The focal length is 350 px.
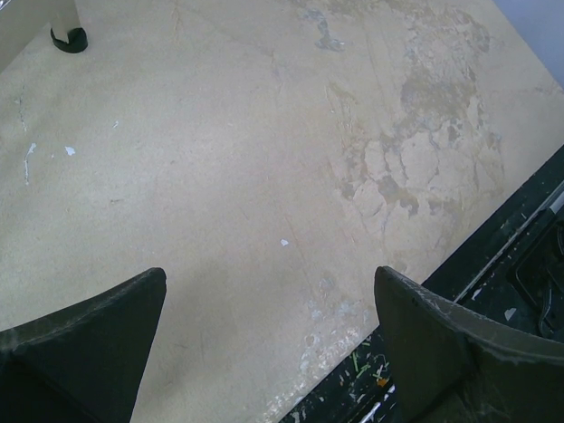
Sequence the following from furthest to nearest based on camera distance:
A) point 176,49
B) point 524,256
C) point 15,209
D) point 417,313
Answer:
point 524,256, point 176,49, point 15,209, point 417,313

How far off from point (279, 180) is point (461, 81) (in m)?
0.30

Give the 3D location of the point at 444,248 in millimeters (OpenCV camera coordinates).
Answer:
(155, 35, 330)

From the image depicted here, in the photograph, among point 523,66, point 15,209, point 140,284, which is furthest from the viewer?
point 523,66

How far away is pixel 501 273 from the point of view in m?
0.34

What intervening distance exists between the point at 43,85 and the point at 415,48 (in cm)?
38.7

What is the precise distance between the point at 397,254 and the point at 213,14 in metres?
0.28

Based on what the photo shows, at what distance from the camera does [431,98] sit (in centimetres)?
40.0

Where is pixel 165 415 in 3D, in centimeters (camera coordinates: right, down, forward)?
(-7.0, 12.3, 21.0)

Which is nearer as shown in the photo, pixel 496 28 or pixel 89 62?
pixel 89 62

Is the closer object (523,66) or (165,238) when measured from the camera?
(165,238)

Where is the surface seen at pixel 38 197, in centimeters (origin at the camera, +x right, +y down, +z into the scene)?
(-15.6, -0.9, 22.7)

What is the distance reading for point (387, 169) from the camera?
339 mm

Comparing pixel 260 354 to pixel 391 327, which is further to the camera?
pixel 260 354

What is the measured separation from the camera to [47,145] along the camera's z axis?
0.787 feet

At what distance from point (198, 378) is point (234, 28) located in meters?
0.30

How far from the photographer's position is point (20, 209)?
221 millimetres

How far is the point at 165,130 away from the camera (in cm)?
27.3

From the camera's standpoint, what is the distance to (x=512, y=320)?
322 millimetres

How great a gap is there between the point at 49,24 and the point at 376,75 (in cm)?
30.0

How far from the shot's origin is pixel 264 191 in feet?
0.93

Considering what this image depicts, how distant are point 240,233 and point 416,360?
0.596ft

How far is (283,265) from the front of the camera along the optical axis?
10.57 inches
